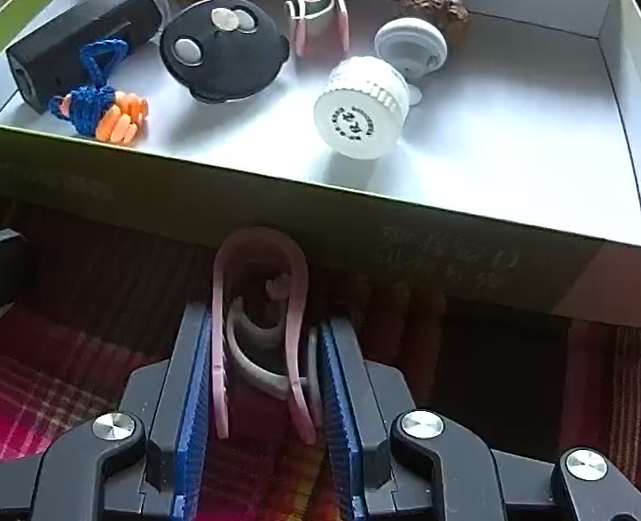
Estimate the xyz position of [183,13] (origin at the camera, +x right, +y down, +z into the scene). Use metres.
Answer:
(-0.047, -0.085, 0.172)

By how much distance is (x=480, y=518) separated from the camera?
6.5 centimetres

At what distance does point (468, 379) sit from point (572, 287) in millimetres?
34

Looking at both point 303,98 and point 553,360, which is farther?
point 303,98

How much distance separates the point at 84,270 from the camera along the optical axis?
14.6 centimetres

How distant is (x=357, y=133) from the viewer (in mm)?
159

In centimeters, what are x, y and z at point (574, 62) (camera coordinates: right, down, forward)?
(10.8, -7.8, 19.9)

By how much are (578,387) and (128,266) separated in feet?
0.416

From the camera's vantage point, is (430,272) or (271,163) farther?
(271,163)

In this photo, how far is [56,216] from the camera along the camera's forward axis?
0.155m

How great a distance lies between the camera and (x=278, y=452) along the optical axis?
0.122 m

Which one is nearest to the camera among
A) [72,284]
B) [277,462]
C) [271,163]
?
[277,462]

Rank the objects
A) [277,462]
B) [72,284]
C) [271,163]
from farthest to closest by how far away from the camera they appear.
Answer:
1. [271,163]
2. [72,284]
3. [277,462]

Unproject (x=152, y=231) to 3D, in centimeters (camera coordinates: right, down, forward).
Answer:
(-4.7, -0.8, 15.0)

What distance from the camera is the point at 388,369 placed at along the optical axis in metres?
0.100

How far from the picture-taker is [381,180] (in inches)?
6.47

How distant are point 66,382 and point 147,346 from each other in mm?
24

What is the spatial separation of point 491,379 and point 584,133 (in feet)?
0.333

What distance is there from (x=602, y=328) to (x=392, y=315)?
2.40 inches

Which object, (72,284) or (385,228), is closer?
(385,228)

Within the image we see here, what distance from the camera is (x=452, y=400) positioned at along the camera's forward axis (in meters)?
0.129

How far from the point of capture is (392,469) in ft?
0.260

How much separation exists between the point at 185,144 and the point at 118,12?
0.060 metres
